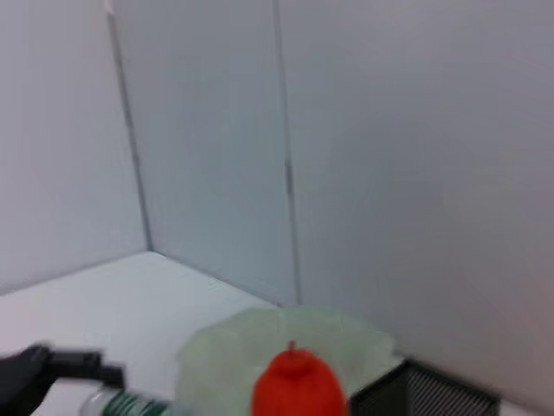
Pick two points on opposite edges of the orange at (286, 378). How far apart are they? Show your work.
Actual size: about 6.9 cm
Endpoints: (259, 378), (336, 378)
Size in pixels = 336 - 259 = 77 px
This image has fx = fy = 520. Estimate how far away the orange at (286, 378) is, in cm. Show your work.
Depth = focal length * actual size / size in pixels = 520 * 6.9 / 77 = 46.6 cm
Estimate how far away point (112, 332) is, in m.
0.687
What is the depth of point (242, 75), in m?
0.654
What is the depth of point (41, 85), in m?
0.810
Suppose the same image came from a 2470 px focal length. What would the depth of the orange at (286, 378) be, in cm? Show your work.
Depth = focal length * actual size / size in pixels = 2470 * 6.9 / 77 = 221.3 cm
